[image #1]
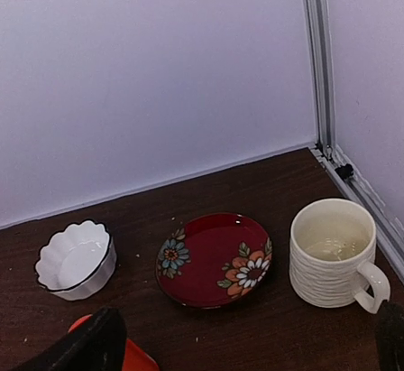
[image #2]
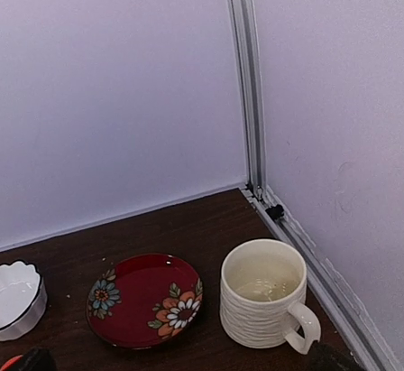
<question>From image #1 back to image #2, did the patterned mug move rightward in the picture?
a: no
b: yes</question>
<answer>a</answer>
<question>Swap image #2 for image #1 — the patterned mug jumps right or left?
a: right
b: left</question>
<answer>a</answer>
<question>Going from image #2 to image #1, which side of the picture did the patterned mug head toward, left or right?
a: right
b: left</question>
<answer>a</answer>
